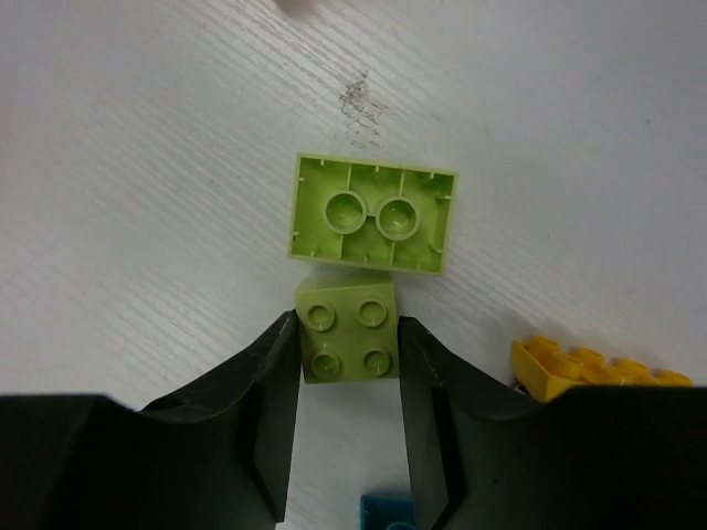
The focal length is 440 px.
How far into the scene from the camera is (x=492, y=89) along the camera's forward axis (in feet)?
0.463

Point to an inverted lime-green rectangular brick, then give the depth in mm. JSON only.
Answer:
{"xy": [373, 213], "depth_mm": 126}

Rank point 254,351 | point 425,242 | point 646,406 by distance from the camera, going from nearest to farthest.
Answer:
1. point 646,406
2. point 254,351
3. point 425,242

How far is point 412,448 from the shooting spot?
0.108m

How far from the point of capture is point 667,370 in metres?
0.153

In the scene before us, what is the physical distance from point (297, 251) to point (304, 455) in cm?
8.4

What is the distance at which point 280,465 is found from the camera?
4.05 inches

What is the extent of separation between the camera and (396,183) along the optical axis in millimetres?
127

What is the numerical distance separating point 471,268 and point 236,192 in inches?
3.34

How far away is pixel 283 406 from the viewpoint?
10.7 centimetres

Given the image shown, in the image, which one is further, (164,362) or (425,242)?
(164,362)

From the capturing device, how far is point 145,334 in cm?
15.8

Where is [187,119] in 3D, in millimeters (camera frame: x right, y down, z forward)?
(-54, -48, 145)

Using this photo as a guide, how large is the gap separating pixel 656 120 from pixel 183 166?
158 millimetres

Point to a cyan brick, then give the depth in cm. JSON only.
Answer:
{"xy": [389, 513], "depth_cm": 16.3}

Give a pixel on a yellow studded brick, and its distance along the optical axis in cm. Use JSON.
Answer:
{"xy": [597, 370], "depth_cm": 13.5}

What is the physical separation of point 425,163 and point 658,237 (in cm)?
8.4

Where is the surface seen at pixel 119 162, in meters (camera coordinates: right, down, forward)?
(-0.079, -0.034, 0.148)

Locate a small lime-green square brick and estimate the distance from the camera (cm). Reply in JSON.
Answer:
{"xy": [347, 329], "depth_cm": 13.7}

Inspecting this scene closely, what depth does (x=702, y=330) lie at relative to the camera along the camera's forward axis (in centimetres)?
15.3
